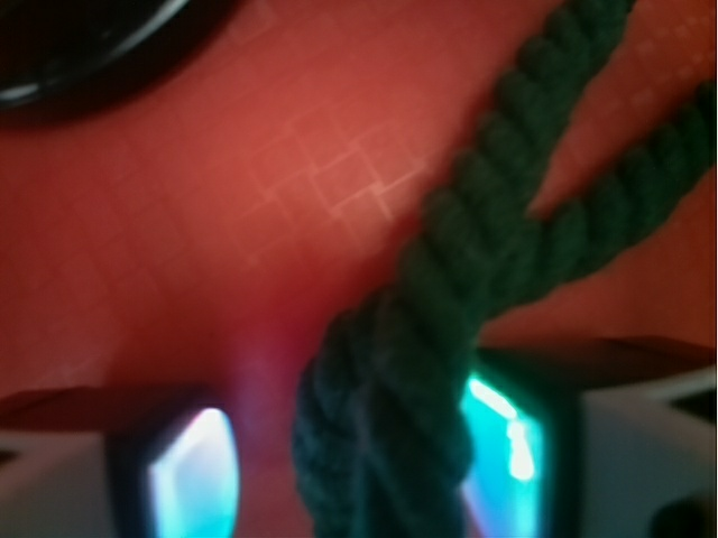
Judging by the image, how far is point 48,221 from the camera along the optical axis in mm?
64

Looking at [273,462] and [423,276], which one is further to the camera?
[273,462]

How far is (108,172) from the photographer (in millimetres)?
64

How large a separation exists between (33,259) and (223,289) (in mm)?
37

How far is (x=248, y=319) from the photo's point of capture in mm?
65

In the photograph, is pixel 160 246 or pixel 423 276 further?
pixel 160 246

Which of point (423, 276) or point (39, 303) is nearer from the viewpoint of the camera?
point (423, 276)

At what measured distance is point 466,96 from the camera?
0.063m

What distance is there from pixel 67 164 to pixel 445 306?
6.9cm

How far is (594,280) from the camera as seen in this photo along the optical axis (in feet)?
0.209

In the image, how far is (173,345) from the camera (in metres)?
0.065

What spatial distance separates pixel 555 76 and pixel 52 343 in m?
0.096

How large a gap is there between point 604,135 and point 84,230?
95mm

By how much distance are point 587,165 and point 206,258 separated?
0.227ft

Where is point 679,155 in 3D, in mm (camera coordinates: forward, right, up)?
(53, 53, 19)

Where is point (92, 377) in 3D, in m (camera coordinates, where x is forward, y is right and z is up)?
(0.066, -0.046, -0.019)

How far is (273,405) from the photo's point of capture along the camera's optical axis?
0.066 m

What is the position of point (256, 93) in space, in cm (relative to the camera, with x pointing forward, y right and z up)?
(6.3, -1.5, 3.1)

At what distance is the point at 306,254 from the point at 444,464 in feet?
0.130

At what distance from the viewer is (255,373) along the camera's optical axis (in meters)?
0.065

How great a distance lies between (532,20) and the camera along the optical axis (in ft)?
0.202
